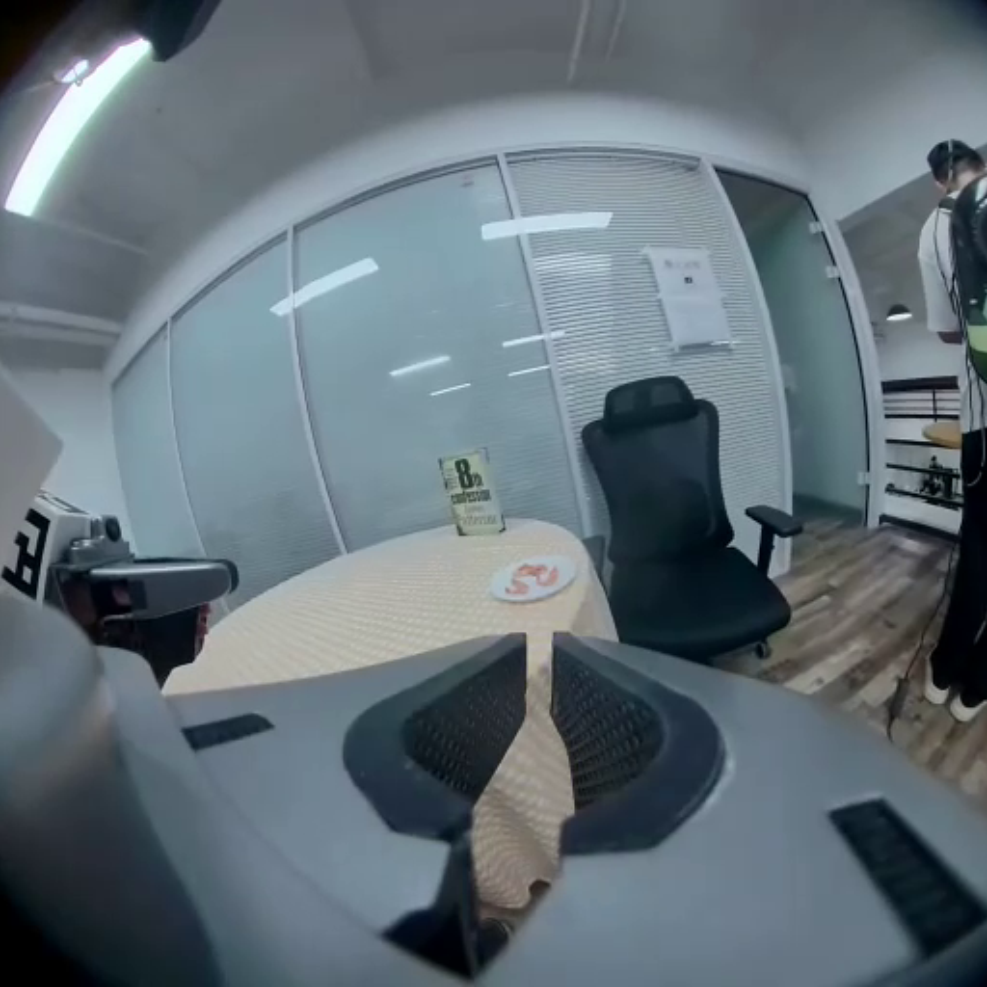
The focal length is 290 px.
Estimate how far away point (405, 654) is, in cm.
35.6
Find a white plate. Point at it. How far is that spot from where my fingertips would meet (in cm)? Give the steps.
Where the fingertips would meet: at (519, 630), depth ≈ 10.7 cm
White plate: at (529, 581), depth ≈ 49.1 cm
Ahead = object depth − fingertip depth = 49.1 − 10.7 = 38.4 cm
Right of the fingertips ≈ -0.7 cm
Down from the fingertips ≈ 9.9 cm
Total distance = √(ahead² + right² + down²) = √(38.4² + (-0.7)² + 9.9²) = 39.7 cm
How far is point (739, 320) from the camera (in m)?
1.100
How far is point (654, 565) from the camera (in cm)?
102.7
